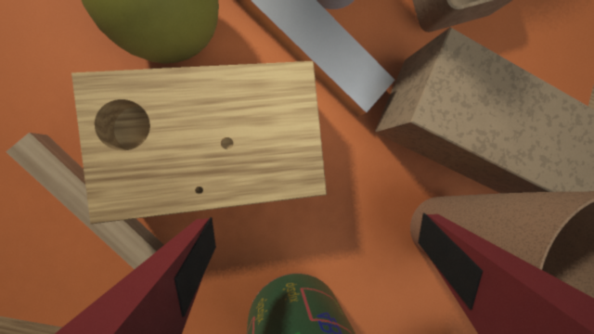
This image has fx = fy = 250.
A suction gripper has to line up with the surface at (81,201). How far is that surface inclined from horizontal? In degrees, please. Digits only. 0
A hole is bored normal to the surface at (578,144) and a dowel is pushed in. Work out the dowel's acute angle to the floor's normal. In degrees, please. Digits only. 0
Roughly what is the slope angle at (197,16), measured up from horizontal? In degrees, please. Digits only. 64
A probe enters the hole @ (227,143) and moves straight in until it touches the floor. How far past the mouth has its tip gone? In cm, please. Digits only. 0.4
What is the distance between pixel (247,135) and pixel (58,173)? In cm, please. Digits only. 11.9
